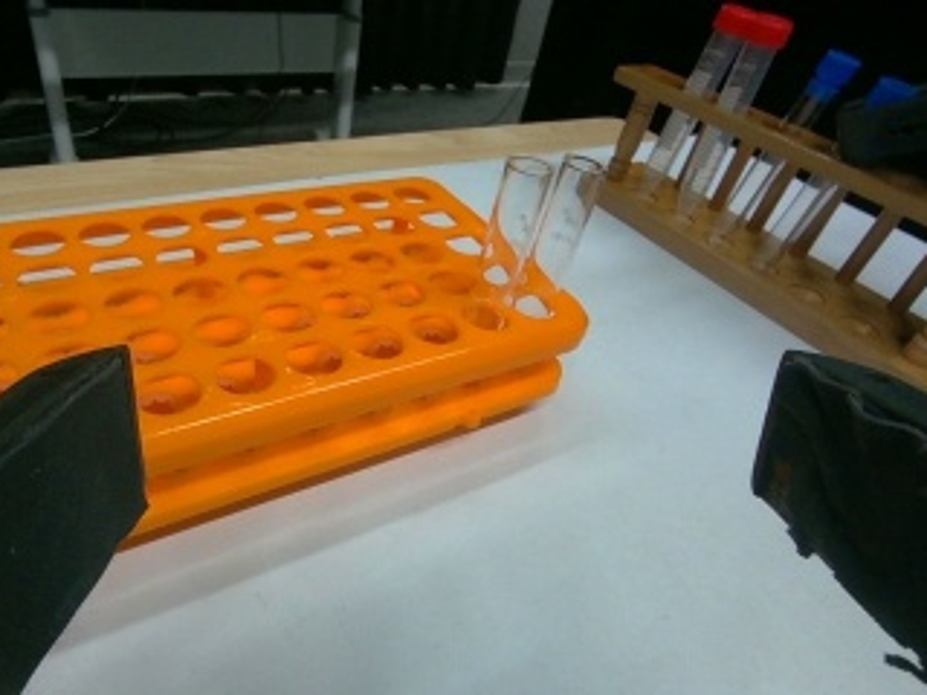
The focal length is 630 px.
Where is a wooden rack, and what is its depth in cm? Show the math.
Position in the image: (858, 325)
Opposite edges: (759, 311), (830, 143)
Apparent size = √((830 − 759)² + (311 − 143)²) = 182 px
Physical size ≈ 9.2 cm
Depth = focal length × physical size ÷ apparent size = 630 × 9.2 ÷ 182 = 31.8 cm
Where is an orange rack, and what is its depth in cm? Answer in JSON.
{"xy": [282, 299], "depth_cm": 21.9}
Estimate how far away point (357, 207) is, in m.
0.28
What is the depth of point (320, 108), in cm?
217.4
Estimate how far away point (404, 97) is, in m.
2.41
